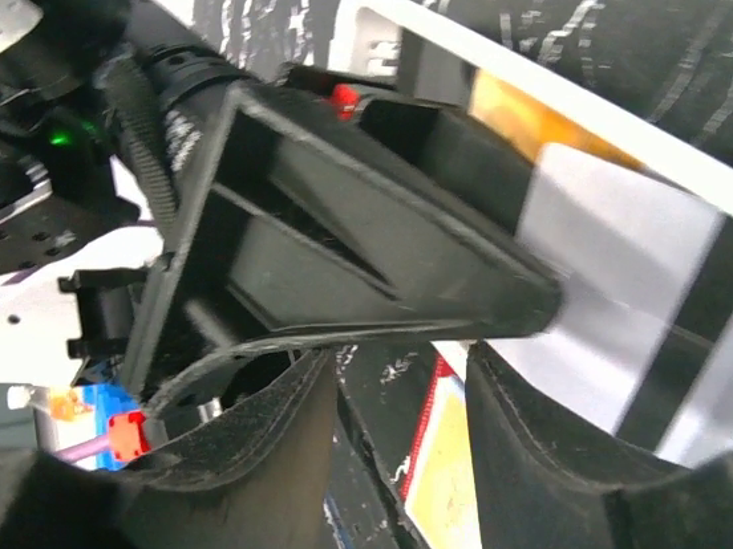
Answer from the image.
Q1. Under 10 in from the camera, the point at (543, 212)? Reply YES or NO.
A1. YES

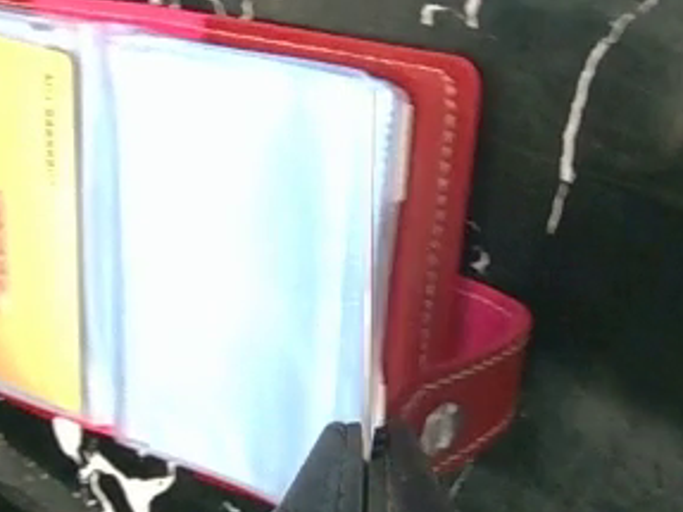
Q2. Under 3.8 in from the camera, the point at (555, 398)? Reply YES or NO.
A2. NO

